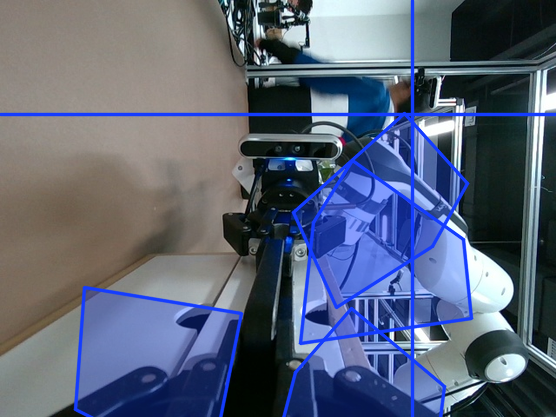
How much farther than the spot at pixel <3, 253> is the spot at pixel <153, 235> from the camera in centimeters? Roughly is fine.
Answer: Around 22 centimetres.
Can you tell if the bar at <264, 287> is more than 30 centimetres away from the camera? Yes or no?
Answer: No.
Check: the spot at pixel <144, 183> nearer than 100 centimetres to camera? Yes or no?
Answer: Yes.
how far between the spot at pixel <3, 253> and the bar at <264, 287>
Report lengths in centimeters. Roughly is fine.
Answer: Around 16 centimetres.
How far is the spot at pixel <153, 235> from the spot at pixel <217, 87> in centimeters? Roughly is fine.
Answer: Around 52 centimetres.
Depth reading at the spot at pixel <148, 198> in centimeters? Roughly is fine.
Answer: Around 41 centimetres.
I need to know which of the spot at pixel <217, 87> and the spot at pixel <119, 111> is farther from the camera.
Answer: The spot at pixel <217, 87>.
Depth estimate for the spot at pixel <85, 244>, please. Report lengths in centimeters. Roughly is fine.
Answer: Around 28 centimetres.
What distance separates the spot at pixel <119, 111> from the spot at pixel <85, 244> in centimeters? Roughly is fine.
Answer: Around 14 centimetres.
